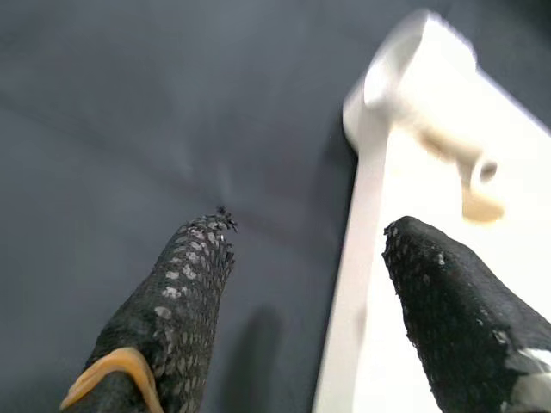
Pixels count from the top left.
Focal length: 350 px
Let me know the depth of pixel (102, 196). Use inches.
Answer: 6.8 inches
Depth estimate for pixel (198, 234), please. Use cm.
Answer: 8.3 centimetres
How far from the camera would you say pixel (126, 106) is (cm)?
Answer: 19.6 centimetres
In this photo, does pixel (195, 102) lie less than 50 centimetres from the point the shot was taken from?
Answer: yes
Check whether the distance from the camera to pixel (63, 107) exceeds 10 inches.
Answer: no
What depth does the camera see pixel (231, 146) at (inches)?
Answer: 8.4 inches
